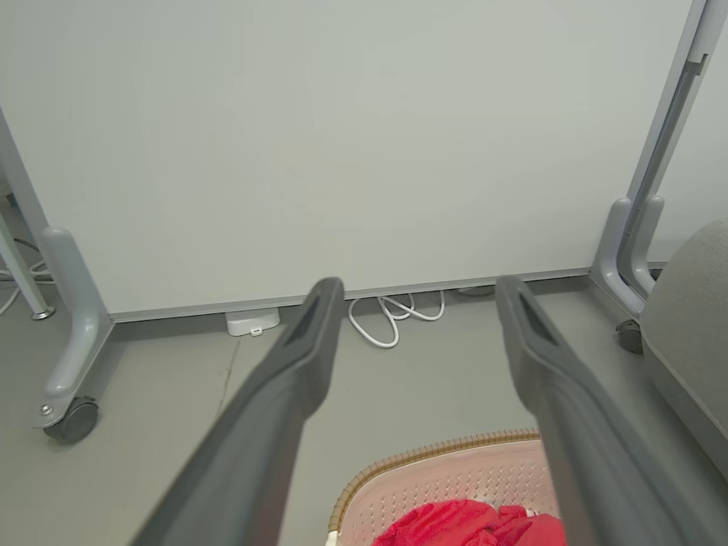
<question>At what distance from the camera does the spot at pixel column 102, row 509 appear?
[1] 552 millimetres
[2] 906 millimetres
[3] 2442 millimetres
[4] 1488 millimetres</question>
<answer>[1]</answer>
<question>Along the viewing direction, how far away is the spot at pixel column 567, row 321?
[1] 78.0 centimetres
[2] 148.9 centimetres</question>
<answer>[1]</answer>
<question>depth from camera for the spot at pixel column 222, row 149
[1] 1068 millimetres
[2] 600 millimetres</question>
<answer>[2]</answer>
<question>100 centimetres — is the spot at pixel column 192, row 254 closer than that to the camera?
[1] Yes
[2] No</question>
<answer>[1]</answer>
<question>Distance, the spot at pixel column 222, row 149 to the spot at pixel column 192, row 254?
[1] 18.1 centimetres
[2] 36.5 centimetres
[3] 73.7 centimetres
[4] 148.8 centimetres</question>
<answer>[1]</answer>
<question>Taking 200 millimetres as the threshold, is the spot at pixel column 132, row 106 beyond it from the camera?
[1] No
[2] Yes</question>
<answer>[2]</answer>
